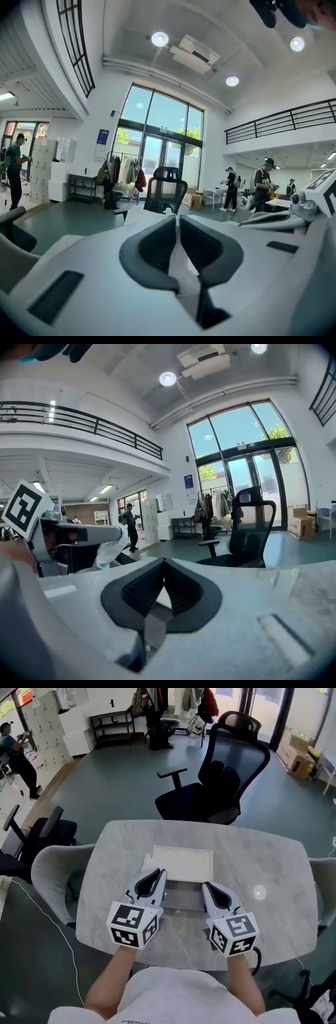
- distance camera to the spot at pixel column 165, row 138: 3.66 m
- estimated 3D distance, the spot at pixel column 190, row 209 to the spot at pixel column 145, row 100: 4.23 m
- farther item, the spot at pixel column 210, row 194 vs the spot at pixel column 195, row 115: The spot at pixel column 195, row 115
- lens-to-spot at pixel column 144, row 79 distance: 3.01 m
